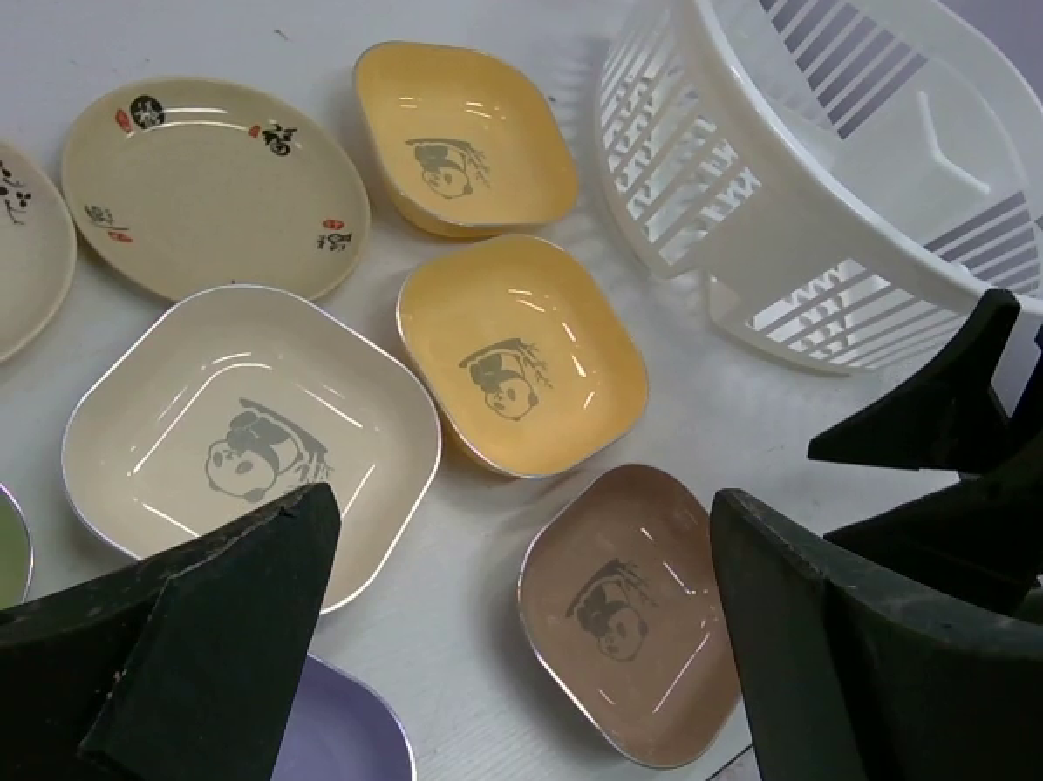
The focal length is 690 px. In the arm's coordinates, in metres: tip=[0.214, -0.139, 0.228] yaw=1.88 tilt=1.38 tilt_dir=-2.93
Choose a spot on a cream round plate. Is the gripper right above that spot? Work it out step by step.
Cream round plate: pixel (199, 182)
Spot straight below the gripper: (317, 644)
Offset right in the image ≈ -0.104 m
Offset up in the image ≈ 0.235 m
Image right, in the arm's axes = (cos(yaw), sin(yaw)) = (cos(1.88), sin(1.88)) = (-0.304, 0.953)
Image up, in the arm's axes = (-sin(yaw), cos(yaw)) = (-0.953, -0.304)
Move = offset right * image right + offset up * image up = -0.104 * (-0.304, 0.953) + 0.235 * (-0.953, -0.304) = (-0.192, -0.171) m
Target = tip + move = (0.214, -0.139) + (-0.192, -0.171) = (0.022, -0.310) m
Distance to move = sqrt((-0.192)^2 + (-0.171)^2) = 0.257 m
Lined up (within 0.02 m)? 0.257 >= 0.02, so no
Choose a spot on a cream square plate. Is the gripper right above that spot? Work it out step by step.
Cream square plate: pixel (250, 396)
Spot straight below the gripper: (317, 644)
Offset right in the image ≈ -0.052 m
Offset up in the image ≈ 0.116 m
Image right, in the arm's axes = (cos(yaw), sin(yaw)) = (cos(1.88), sin(1.88)) = (-0.304, 0.953)
Image up, in the arm's axes = (-sin(yaw), cos(yaw)) = (-0.953, -0.304)
Move = offset right * image right + offset up * image up = -0.052 * (-0.304, 0.953) + 0.116 * (-0.953, -0.304) = (-0.095, -0.085) m
Target = tip + move = (0.214, -0.139) + (-0.095, -0.085) = (0.119, -0.224) m
Distance to move = sqrt((-0.095)^2 + (-0.085)^2) = 0.127 m
Lined up (within 0.02 m)? 0.127 >= 0.02, so no
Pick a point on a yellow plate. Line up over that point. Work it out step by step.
Yellow plate: pixel (529, 361)
Spot straight below the gripper: (317, 644)
Offset right in the image ≈ 0.102 m
Offset up in the image ≈ 0.182 m
Image right, in the arm's axes = (cos(yaw), sin(yaw)) = (cos(1.88), sin(1.88)) = (-0.304, 0.953)
Image up, in the arm's axes = (-sin(yaw), cos(yaw)) = (-0.953, -0.304)
Move = offset right * image right + offset up * image up = 0.102 * (-0.304, 0.953) + 0.182 * (-0.953, -0.304) = (-0.204, 0.042) m
Target = tip + move = (0.214, -0.139) + (-0.204, 0.042) = (0.010, -0.097) m
Distance to move = sqrt((-0.204)^2 + 0.042^2) = 0.208 m
Lined up before the move (within 0.02 m)? 0.208 >= 0.02, so no
